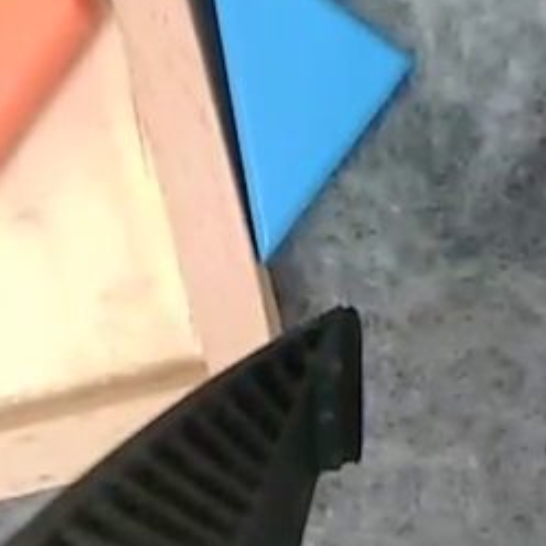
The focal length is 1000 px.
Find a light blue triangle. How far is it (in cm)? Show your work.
Location: (313, 73)
Edges: (230, 84), (401, 55)
Span in pixels = √((401 − 230)² + (84 − 55)²) = 173 px
Physical span ≈ 2.4 cm
Distance from the camera = focal length × physical span ÷ span in pixels = 1000 × 2.4 ÷ 173 = 13.9 cm
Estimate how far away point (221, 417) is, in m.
0.106
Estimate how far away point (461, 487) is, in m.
0.152
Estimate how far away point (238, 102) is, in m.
0.137
